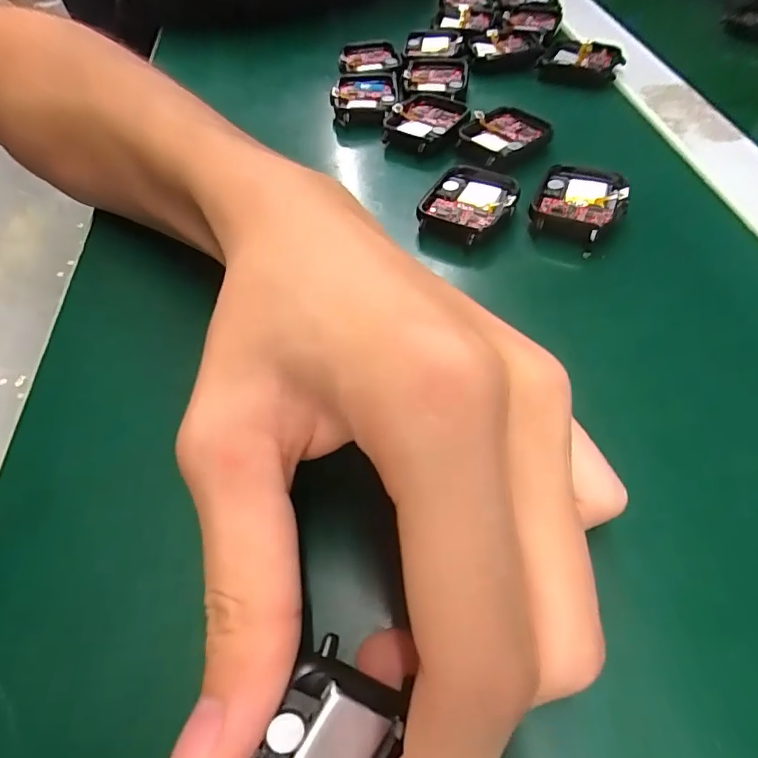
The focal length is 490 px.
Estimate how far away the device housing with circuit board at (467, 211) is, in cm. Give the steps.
Edges: (427, 192), (511, 218)
Actual size ≈ 3.9 cm
Size in pixels = sqrt((511 - 427)^2 + (218 - 192)^2) = 88 px
Distance = focal length * actual size / size in pixels = 490 * 3.9 / 88 = 21.7 cm
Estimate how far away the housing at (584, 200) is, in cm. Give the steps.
Edges: (536, 192), (624, 214)
Actual size ≈ 4.0 cm
Size in pixels = sqrt((624 - 536)^2 + (214 - 192)^2) = 91 px
Distance = focal length * actual size / size in pixels = 490 * 4.0 / 91 = 21.5 cm
